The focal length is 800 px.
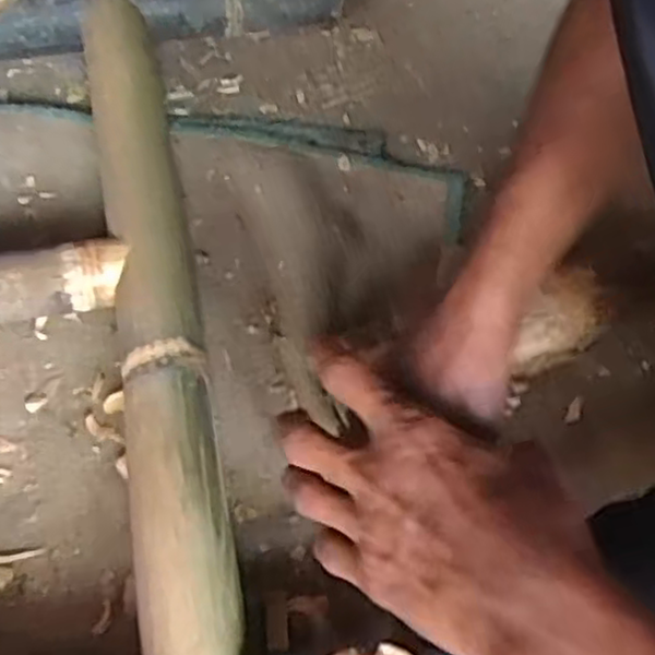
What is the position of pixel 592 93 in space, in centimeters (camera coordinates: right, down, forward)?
(12.7, -11.3, 38.8)

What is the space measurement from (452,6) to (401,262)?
1.175 ft

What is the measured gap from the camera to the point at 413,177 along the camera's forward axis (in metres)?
0.697

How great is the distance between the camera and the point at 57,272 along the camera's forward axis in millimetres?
549

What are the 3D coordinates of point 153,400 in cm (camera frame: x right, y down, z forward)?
(-10.9, 4.5, 49.6)

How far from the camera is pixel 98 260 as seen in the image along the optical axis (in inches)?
21.88

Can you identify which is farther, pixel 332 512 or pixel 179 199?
pixel 179 199

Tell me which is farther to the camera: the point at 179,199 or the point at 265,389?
the point at 179,199

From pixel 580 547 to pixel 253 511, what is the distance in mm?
266

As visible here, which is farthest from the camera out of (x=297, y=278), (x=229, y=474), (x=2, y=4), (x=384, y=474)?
(x=2, y=4)

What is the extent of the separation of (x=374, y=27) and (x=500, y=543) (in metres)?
0.619

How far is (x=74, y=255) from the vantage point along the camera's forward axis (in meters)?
0.552

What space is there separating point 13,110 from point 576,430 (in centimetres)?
52.8

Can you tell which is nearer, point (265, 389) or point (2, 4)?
point (265, 389)

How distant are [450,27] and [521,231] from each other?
507mm

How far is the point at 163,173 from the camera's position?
651 millimetres

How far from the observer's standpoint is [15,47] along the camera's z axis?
71.0 centimetres

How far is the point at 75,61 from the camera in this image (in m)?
0.737

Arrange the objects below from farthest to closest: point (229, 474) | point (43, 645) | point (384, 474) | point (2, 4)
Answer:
point (2, 4)
point (229, 474)
point (43, 645)
point (384, 474)

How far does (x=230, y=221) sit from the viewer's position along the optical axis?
0.643m

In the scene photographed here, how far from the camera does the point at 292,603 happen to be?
49.0 cm

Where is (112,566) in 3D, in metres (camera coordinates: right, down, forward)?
(-0.135, 0.150, 0.502)

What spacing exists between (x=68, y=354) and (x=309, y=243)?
203 millimetres
